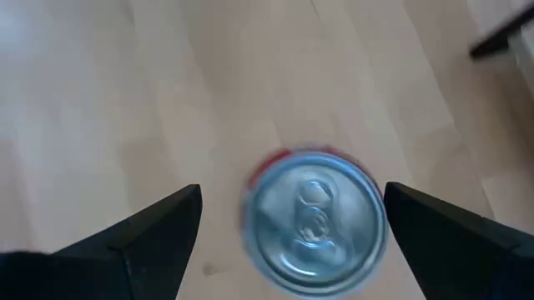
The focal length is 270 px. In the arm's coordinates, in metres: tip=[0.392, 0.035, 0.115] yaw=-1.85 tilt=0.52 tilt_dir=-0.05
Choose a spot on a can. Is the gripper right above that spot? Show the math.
Can: pixel (314, 226)
Where the gripper would land: (299, 193)
Offset right in the picture ≈ 0.010 m
Offset up in the picture ≈ -0.024 m
Picture right, in the arm's axes = (cos(yaw), sin(yaw)) = (cos(-1.85), sin(-1.85)) = (-0.276, -0.961)
Picture up, in the arm's axes = (-sin(yaw), cos(yaw)) = (0.961, -0.276)
Move = offset right * picture right + offset up * picture up = 0.010 * (-0.276, -0.961) + (-0.024) * (0.961, -0.276) = (-0.026, -0.003) m
Target = tip + move = (0.392, 0.035) + (-0.026, -0.003) = (0.366, 0.032) m
Length of the move = sqrt((-0.026)^2 + (-0.003)^2) = 0.026 m
Lined up (within 0.02 m)? 0.026 >= 0.02, so no
